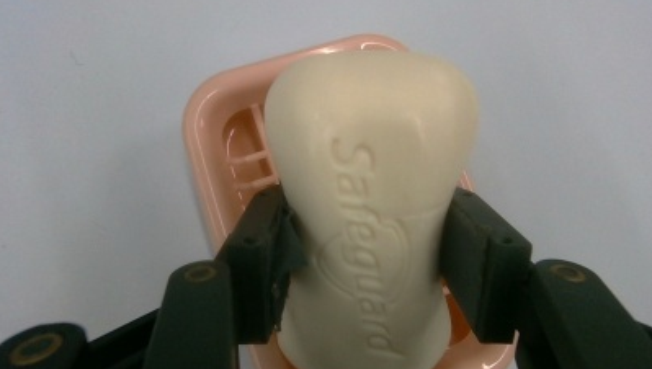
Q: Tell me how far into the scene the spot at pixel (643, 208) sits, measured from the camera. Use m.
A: The camera is separated from the spot at pixel (643, 208) by 0.155 meters.
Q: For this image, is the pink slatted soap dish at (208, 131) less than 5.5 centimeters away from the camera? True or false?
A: False.
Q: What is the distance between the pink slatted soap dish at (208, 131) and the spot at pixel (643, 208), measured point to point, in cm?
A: The spot at pixel (643, 208) lies at a distance from the pink slatted soap dish at (208, 131) of about 18.5 centimeters.
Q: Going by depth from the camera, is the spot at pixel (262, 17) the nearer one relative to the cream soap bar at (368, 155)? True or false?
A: False.
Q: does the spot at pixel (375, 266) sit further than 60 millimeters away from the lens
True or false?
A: True.
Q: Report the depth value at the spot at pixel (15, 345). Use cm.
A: The z-distance from the camera to the spot at pixel (15, 345) is 5.4 centimeters.
